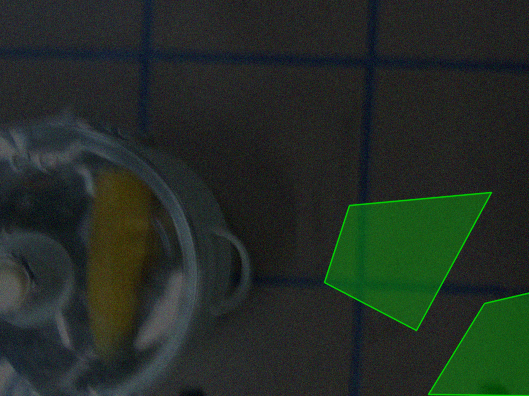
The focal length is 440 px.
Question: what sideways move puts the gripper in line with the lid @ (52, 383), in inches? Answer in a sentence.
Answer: Laterally, the lid @ (52, 383) lies away from the gripper tips by 9.2 inches left.

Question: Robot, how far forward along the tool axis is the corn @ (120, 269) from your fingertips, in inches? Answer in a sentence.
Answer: The fingertips would draw level with the corn @ (120, 269) after a forward move of 9.3 inches.

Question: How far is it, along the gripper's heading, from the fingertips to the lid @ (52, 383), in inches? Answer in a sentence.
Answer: Only counting the approach direction, the lid @ (52, 383) is forward of the fingertip plane by 8.7 inches.

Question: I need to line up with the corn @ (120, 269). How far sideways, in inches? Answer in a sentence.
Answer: Lining my fingers up with the corn @ (120, 269) takes a sideways move of 6.9 inches left.

